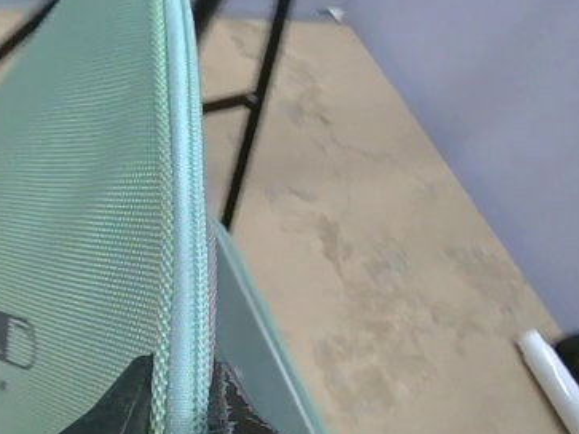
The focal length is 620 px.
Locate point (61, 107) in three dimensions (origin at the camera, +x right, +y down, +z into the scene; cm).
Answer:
(-7.5, -3.6, 20.2)

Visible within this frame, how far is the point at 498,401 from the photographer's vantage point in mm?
653

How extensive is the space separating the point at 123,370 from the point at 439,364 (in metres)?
0.554

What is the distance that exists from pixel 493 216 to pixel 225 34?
419mm

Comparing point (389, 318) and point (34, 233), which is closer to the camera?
point (34, 233)

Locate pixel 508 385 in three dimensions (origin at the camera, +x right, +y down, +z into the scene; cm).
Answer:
(23.1, 18.0, 67.7)

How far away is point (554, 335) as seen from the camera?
2.559 ft

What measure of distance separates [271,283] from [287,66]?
0.330m

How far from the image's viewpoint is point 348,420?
53.0cm

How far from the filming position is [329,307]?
594 mm

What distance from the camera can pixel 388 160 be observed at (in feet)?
2.602

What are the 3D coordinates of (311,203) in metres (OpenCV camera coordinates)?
(0.022, -0.013, 0.666)

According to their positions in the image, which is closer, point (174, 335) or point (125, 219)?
point (174, 335)

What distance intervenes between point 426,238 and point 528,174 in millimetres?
175

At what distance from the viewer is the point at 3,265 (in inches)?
8.15

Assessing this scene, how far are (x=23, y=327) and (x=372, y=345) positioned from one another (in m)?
0.448

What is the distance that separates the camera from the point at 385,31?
3.057ft

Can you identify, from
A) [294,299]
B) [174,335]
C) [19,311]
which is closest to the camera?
[174,335]

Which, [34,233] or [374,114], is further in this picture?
[374,114]

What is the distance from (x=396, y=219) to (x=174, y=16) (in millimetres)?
585

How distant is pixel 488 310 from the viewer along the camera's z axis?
733mm

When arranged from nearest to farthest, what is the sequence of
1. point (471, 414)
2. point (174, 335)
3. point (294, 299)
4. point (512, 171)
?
point (174, 335), point (294, 299), point (471, 414), point (512, 171)

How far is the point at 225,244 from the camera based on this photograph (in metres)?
0.452
